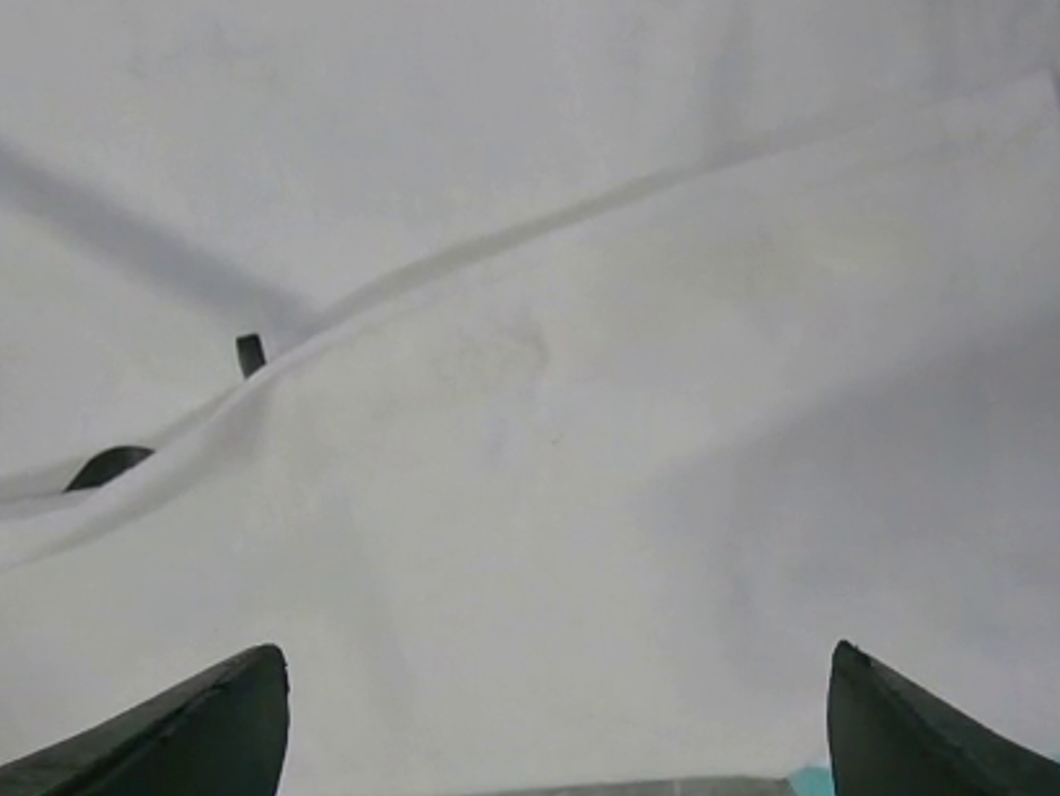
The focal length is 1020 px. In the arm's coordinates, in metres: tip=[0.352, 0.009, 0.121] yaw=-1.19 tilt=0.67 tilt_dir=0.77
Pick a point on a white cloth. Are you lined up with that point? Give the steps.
White cloth: at (628, 423)
Where the gripper would land if lowered vertically: (698, 510)
Offset right in the image ≈ -0.018 m
Offset up in the image ≈ 0.020 m
Image right, in the arm's axes = (cos(yaw), sin(yaw)) = (cos(-1.19), sin(-1.19)) = (0.372, -0.928)
Image up, in the arm's axes = (-sin(yaw), cos(yaw)) = (0.928, 0.372)
Move = offset right * image right + offset up * image up = -0.018 * (0.372, -0.928) + 0.020 * (0.928, 0.372) = (0.012, 0.024) m
Target = tip + move = (0.352, 0.009) + (0.012, 0.024) = (0.364, 0.033) m
Length of the move = sqrt(0.012^2 + 0.024^2) = 0.027 m
Lined up (within 0.02 m)? 0.027 >= 0.02, so no
